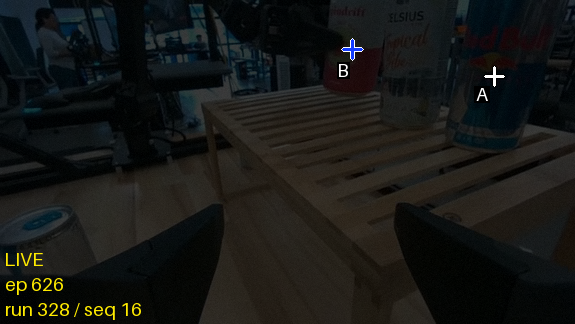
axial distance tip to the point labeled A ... 111mm.
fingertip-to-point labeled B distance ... 264mm.
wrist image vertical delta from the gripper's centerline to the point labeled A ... 43mm up.
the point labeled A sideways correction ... 134mm to the right.
